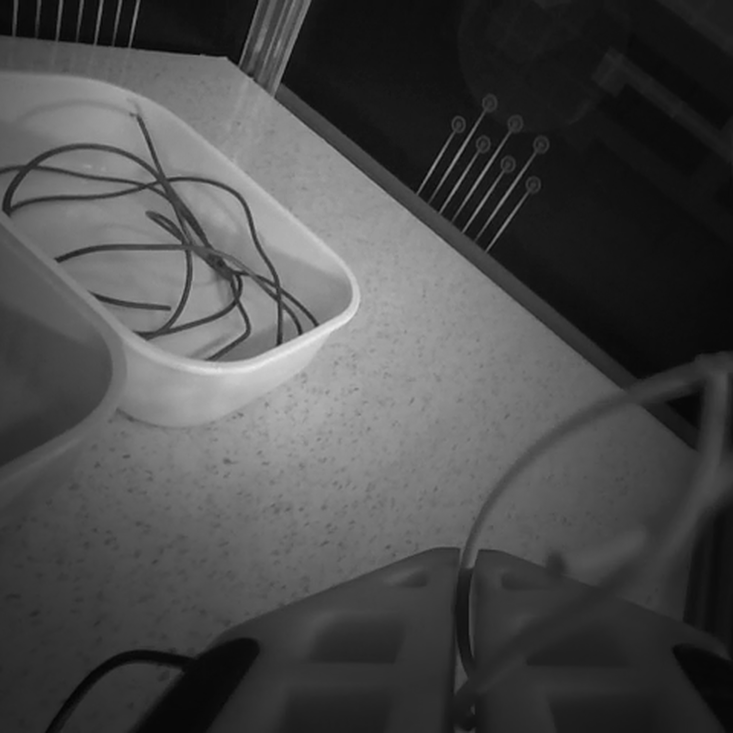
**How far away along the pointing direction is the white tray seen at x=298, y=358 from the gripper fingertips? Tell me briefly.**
Roughly 23.3 centimetres.

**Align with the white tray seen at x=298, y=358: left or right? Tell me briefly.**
Looks like left.

